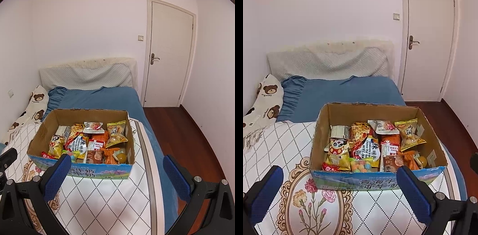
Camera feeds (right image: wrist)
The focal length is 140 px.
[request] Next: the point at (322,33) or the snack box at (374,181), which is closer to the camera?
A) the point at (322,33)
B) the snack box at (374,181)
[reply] B) the snack box at (374,181)
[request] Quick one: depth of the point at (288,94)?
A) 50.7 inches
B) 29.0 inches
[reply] A) 50.7 inches
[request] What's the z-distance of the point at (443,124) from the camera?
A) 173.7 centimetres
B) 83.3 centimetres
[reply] A) 173.7 centimetres
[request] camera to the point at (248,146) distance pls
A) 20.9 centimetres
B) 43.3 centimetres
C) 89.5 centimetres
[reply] B) 43.3 centimetres
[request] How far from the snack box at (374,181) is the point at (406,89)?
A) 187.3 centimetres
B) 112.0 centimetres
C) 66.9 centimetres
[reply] A) 187.3 centimetres
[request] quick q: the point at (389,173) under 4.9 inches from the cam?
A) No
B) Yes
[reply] A) No
